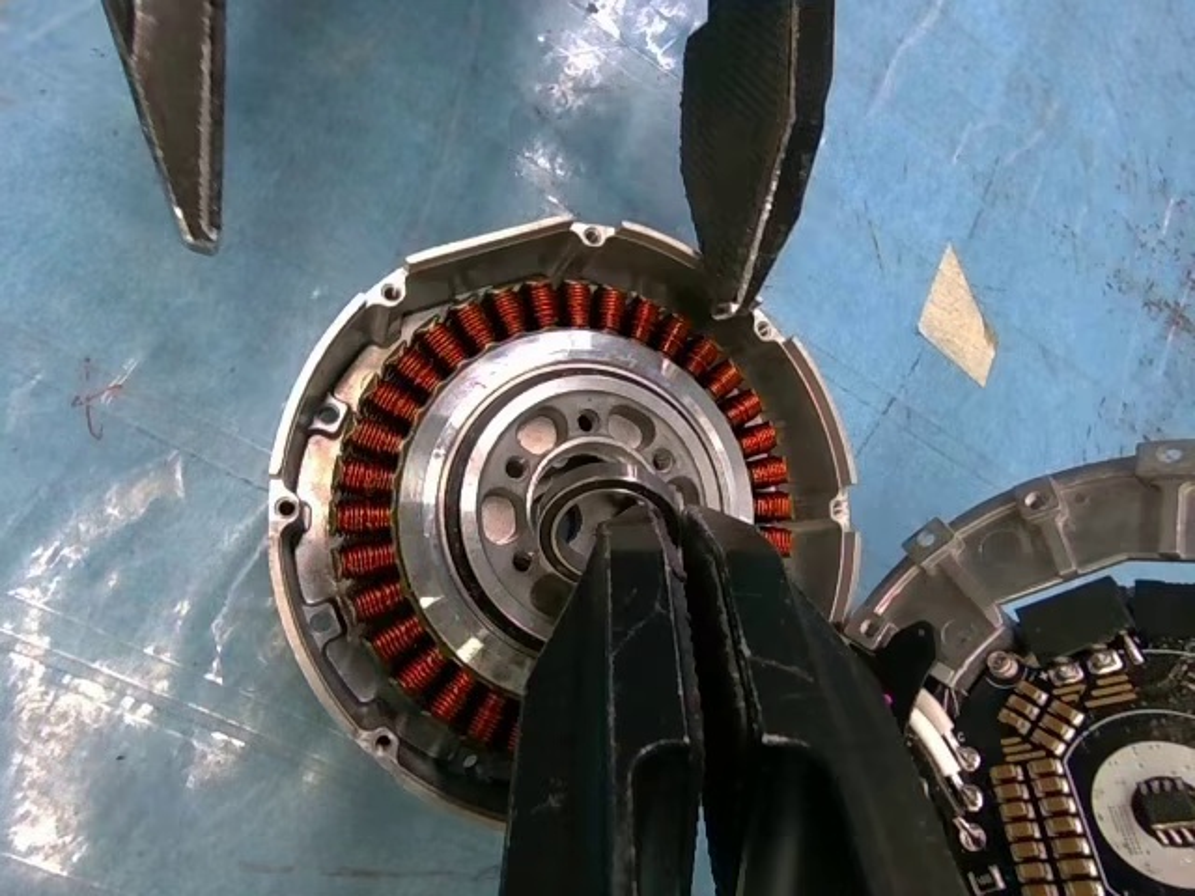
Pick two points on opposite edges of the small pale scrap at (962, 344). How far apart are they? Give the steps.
Actual span ≈ 2.8 cm
Opposite edges: (934, 285), (983, 385)
Span in the image = √((983 - 934)² + (385 - 285)²) = 111 px
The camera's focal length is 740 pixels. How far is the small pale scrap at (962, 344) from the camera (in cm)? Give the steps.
Distance from the camera = focal length × actual span / span in the image = 740 × 2.8 / 111 = 18.7 cm
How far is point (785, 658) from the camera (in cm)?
6.5
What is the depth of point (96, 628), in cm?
11.7
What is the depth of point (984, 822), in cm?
9.4
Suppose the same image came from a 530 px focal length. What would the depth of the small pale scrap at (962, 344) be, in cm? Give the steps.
Distance from the camera = focal length × actual span / span in the image = 530 × 2.8 / 111 = 13.4 cm
